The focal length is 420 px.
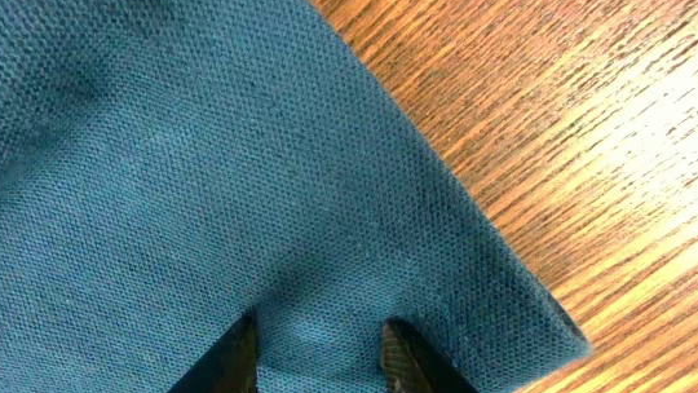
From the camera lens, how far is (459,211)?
88 mm

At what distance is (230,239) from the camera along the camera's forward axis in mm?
91

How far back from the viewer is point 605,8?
77 mm

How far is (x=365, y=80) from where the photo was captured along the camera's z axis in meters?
0.081

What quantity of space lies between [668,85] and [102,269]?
12.5 cm

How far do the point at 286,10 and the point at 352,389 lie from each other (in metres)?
0.085

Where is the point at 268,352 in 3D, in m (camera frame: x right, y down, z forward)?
(-0.019, 0.036, 0.098)

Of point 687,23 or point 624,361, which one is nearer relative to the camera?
point 687,23

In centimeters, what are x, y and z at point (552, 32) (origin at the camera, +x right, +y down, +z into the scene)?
(3.8, -3.1, 7.9)

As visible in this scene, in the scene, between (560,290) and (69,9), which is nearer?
(69,9)

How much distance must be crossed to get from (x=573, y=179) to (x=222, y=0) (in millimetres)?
78

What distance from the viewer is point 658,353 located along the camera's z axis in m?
0.100

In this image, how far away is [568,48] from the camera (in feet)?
0.261

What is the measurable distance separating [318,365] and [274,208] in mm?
39

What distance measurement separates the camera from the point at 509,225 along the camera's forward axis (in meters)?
0.091

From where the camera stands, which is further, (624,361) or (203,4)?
(624,361)

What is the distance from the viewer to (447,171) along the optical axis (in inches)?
3.38

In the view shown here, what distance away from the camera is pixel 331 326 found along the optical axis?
0.311ft

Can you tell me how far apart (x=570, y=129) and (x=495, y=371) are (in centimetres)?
5.5

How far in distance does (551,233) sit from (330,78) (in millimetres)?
57

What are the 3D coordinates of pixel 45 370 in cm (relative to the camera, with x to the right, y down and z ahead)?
(-7.7, 4.4, 10.3)
